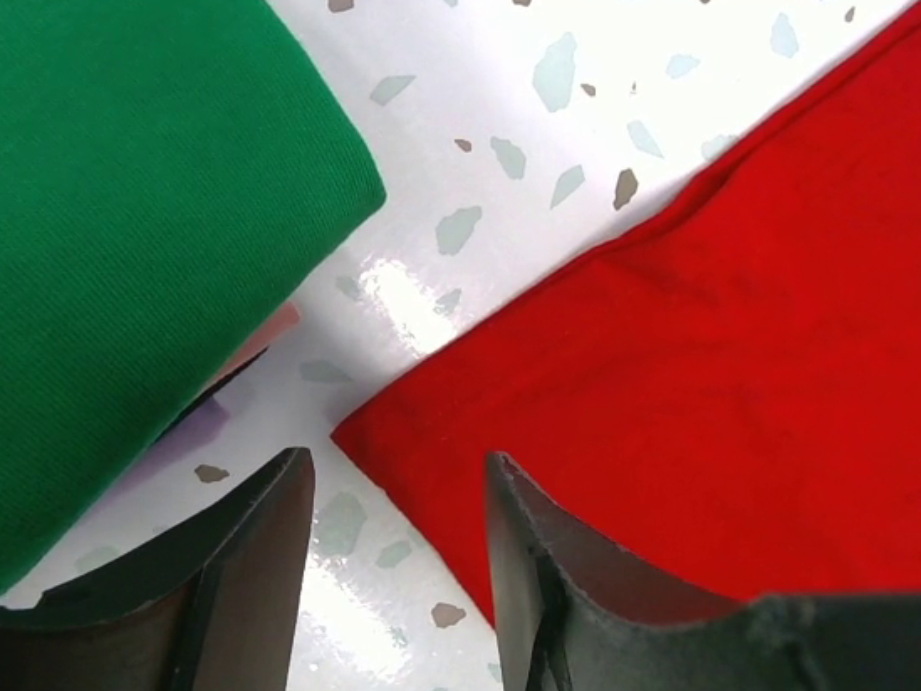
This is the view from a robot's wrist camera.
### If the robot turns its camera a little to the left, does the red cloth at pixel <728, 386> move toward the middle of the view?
No.

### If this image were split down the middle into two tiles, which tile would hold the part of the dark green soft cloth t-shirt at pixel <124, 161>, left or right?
Left.

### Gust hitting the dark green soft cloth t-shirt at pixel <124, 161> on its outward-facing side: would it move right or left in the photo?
Right.

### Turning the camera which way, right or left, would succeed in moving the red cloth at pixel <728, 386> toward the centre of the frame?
Right.

